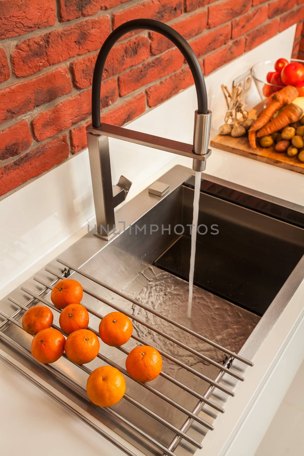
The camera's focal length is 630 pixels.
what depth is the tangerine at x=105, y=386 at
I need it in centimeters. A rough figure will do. About 98 centimeters
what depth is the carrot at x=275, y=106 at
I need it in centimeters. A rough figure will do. About 166 centimeters
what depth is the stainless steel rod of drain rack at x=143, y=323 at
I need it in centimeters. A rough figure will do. About 108 centimeters
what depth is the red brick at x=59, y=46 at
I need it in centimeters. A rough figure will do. About 115 centimeters
